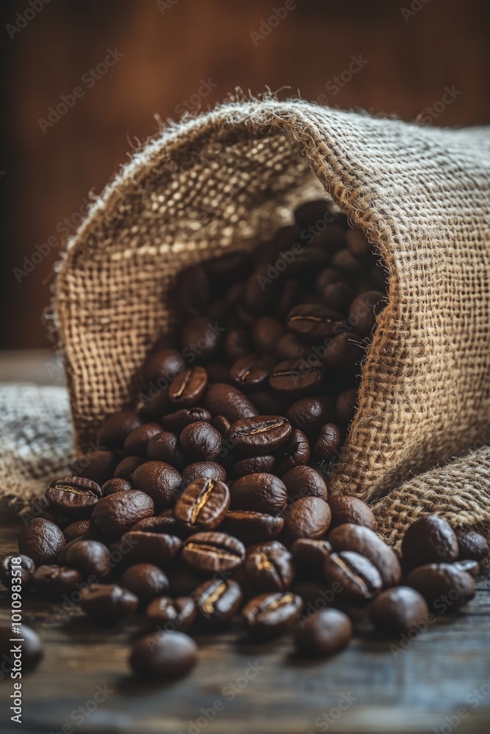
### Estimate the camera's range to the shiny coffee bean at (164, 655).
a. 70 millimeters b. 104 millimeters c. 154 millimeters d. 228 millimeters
c

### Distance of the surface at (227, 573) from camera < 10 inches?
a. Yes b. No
a

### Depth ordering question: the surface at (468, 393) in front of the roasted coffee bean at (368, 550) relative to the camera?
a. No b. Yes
a

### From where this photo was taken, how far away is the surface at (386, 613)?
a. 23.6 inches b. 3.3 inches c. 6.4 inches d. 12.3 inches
c

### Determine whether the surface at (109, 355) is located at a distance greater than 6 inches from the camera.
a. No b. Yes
b

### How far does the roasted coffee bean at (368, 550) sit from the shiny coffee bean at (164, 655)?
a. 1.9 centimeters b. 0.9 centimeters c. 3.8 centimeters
c

